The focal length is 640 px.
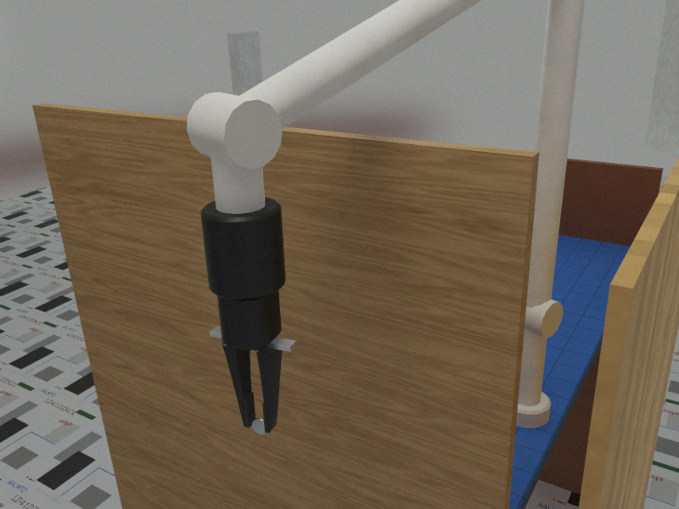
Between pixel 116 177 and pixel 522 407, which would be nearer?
pixel 116 177

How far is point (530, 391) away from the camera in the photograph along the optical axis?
1.03 m

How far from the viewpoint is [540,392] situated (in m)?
1.04

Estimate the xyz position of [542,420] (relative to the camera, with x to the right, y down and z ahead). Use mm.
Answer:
(328, 267, 1035)

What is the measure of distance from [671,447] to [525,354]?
1616mm

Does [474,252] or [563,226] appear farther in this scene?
[563,226]

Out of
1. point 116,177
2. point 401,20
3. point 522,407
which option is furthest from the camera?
point 522,407

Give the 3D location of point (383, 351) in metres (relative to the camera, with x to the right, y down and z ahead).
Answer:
(0.053, 0.117, 0.775)

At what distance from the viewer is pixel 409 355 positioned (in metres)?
0.76

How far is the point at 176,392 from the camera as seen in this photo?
3.425 ft

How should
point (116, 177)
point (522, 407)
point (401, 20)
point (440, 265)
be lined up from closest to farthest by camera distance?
point (401, 20) → point (440, 265) → point (116, 177) → point (522, 407)

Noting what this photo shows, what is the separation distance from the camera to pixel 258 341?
60.8 centimetres

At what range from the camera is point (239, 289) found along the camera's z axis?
1.901 ft

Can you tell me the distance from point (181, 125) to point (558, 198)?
524mm

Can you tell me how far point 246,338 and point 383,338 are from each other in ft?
0.71

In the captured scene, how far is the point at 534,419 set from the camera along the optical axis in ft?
3.37

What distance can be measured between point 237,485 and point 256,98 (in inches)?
28.11

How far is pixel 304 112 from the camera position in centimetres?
58.6

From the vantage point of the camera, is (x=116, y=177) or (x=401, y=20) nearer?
(x=401, y=20)

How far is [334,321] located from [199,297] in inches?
9.24

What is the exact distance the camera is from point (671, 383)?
8.557ft

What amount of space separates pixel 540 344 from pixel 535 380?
0.214 ft

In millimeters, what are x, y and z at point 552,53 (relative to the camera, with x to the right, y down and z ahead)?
(277, -262, 835)
